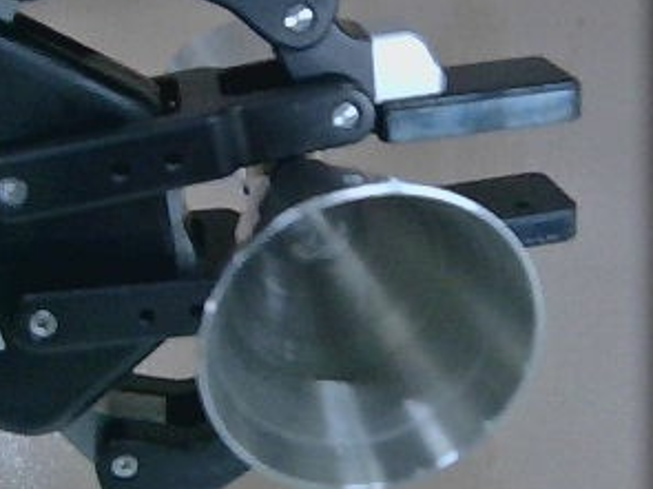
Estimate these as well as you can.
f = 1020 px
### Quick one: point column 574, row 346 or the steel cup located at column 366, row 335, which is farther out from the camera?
point column 574, row 346

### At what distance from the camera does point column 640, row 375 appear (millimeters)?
419 millimeters

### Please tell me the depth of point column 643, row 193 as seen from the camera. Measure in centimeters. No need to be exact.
40 centimeters

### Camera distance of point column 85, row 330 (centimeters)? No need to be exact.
16 centimeters

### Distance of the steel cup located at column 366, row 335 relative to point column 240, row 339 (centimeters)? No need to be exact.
2 centimeters

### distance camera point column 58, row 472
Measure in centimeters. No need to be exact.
43 centimeters

